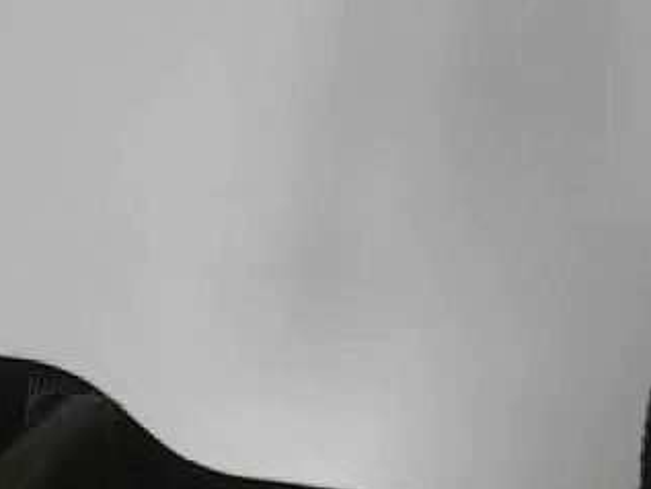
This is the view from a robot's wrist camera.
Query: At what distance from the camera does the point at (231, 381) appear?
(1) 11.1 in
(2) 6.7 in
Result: (1)
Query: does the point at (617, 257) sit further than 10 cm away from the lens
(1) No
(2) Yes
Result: (2)
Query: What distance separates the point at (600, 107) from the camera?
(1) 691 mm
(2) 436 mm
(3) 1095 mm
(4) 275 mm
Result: (4)
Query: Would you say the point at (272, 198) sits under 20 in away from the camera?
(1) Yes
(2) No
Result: (1)
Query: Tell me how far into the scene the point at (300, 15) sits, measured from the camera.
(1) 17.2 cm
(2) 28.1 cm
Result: (2)
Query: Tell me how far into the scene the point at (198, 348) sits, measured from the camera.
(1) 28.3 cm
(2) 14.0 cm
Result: (1)
